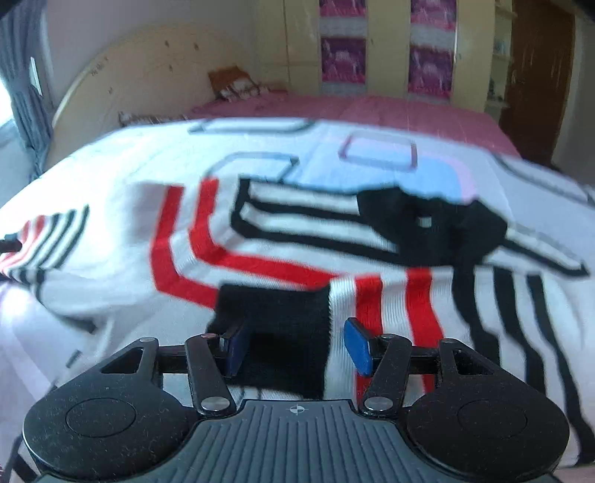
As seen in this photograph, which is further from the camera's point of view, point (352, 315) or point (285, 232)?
point (285, 232)

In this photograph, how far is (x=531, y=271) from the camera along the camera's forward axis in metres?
0.181

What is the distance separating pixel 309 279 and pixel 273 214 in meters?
0.087

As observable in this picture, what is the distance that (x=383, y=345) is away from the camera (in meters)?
0.092

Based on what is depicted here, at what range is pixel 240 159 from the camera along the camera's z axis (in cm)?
35.4

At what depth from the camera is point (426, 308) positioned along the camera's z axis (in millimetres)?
166

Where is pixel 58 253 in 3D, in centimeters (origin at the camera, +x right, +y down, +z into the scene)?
(-28.1, -0.5, 23.6)

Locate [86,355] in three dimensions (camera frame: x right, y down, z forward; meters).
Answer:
(-0.150, 0.069, 0.146)

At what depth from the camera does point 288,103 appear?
1.609 metres

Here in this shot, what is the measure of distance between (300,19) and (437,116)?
58.84 inches

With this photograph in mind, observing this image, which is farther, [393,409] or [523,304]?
[523,304]

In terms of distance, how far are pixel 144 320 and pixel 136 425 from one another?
143 mm

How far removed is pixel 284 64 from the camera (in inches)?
80.36

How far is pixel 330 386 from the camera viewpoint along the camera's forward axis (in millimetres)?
139

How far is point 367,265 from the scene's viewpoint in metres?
0.203

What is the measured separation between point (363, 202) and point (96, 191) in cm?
37.7

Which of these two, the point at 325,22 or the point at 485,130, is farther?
the point at 325,22
